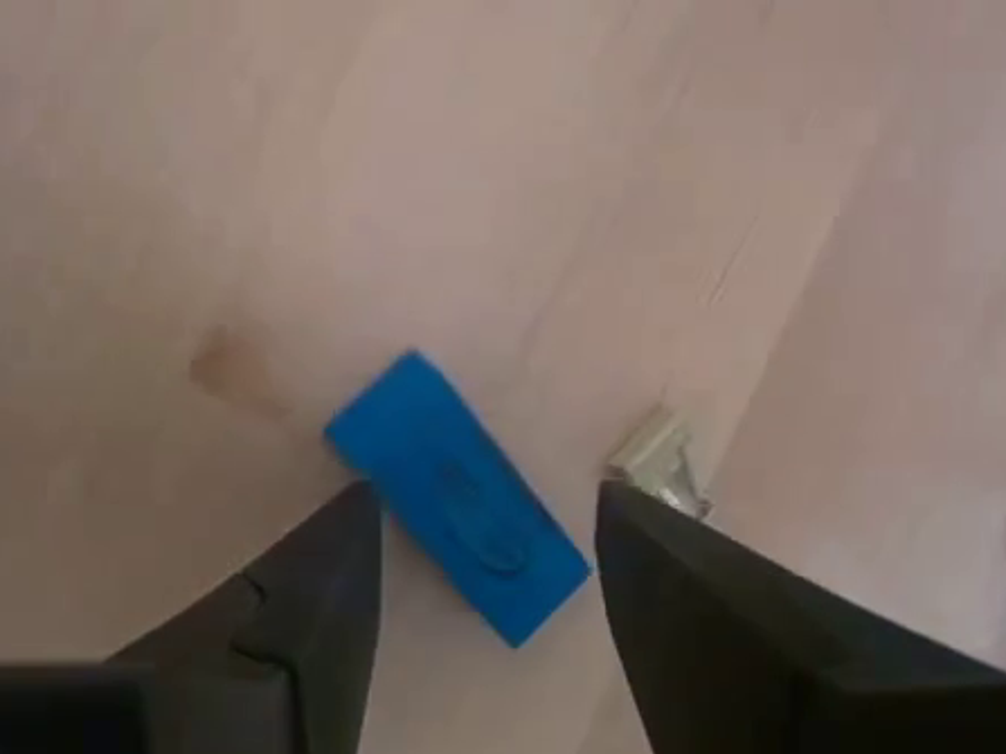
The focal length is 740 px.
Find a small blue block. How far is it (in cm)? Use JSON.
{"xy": [410, 435], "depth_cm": 11.7}
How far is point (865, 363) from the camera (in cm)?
15.3
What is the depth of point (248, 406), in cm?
11.1
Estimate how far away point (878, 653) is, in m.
0.062
